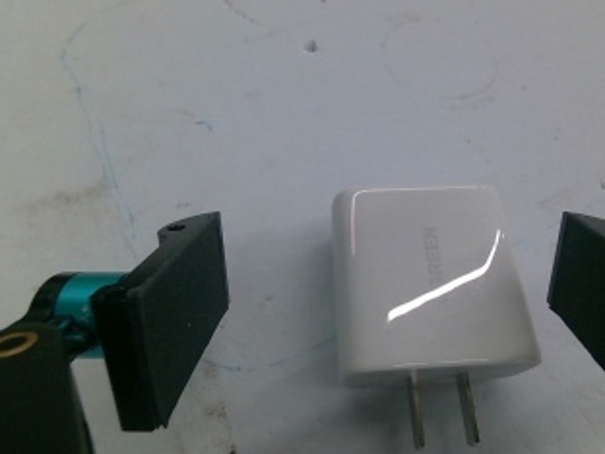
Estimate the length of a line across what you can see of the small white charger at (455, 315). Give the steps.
Physical size ≈ 4.5 cm
Edge pixels: (336, 322), (527, 311)
Apparent size = √((527 - 336)² + (322 - 311)²) = 191 px
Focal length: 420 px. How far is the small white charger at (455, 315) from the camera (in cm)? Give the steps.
Depth = focal length · physical size / apparent size = 420 · 4.5 / 191 = 9.9 cm
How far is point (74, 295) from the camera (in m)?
0.074
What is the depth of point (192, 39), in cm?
17.6
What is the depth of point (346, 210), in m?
0.110
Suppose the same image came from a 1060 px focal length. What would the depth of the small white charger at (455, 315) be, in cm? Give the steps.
Depth = focal length · physical size / apparent size = 1060 · 4.5 / 191 = 25.0 cm
